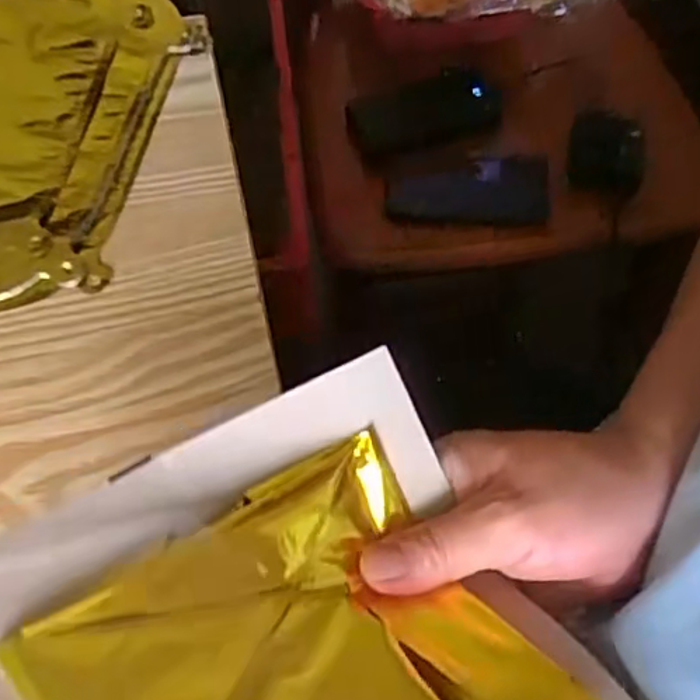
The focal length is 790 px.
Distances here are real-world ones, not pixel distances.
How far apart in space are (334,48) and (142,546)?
71.3 centimetres

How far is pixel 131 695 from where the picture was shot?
22.3 cm

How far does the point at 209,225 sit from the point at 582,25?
2.092 ft

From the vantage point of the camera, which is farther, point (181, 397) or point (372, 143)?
point (372, 143)

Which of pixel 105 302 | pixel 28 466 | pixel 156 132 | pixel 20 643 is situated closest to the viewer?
pixel 20 643

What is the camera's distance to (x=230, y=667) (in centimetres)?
23.3

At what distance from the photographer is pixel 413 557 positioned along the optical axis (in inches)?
10.46

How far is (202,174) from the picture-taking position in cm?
41.0

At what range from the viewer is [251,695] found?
0.749ft

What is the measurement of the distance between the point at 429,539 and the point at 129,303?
189 millimetres

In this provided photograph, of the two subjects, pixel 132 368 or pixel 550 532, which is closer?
pixel 550 532

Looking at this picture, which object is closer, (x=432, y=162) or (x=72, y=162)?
(x=72, y=162)

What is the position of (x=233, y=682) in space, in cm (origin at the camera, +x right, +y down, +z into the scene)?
(-3.4, 9.8, 23.0)

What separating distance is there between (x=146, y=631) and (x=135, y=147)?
0.874 ft

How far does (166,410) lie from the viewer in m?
0.347

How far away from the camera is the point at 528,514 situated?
10.22 inches

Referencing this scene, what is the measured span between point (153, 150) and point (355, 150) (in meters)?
0.478

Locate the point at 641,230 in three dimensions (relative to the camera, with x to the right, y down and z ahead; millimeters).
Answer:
(321, -129, 862)

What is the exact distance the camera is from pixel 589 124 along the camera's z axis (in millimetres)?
863

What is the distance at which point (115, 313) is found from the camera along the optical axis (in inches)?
14.71

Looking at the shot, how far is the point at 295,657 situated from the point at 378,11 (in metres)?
0.781

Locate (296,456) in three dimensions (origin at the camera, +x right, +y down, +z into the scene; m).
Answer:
(-0.018, 0.037, 0.272)

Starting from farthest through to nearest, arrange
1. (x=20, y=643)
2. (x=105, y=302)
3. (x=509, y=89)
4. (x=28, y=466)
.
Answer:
(x=509, y=89) → (x=105, y=302) → (x=28, y=466) → (x=20, y=643)
